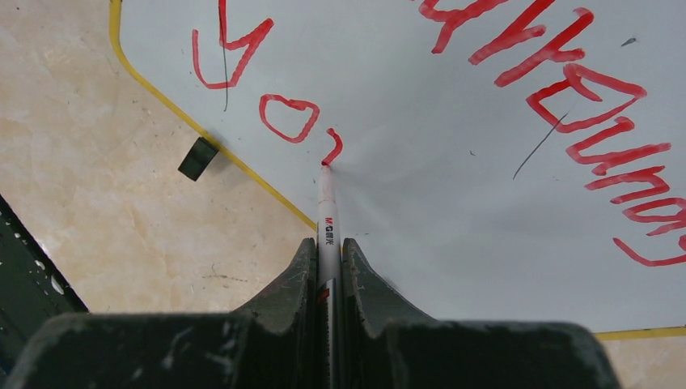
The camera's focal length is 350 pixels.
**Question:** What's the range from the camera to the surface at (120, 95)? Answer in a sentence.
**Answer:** From the lens, the surface at (120, 95) is about 22.8 centimetres away.

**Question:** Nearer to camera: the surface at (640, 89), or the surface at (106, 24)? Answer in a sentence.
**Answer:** Checking the surface at (640, 89) against the surface at (106, 24), the one with less depth is the surface at (640, 89).

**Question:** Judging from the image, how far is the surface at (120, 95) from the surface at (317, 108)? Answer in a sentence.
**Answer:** Going straight from the surface at (120, 95) to the surface at (317, 108) covers 15.2 centimetres.

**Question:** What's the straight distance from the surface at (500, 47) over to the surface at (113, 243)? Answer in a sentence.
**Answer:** The direct distance between the surface at (500, 47) and the surface at (113, 243) works out to 26.3 centimetres.

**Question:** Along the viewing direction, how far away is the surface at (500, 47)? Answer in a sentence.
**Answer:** The surface at (500, 47) is at a depth of 11.4 centimetres.

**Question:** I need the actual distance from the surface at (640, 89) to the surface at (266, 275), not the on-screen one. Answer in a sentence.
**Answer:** The surface at (640, 89) and the surface at (266, 275) are 23.3 centimetres apart.

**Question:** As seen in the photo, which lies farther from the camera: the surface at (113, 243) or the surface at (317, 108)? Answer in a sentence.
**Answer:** In this photo, of the surface at (113, 243) and the surface at (317, 108), the more distant one is the surface at (113, 243).

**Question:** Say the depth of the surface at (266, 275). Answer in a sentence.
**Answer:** From where the picture was taken, the surface at (266, 275) is about 26.1 centimetres away.

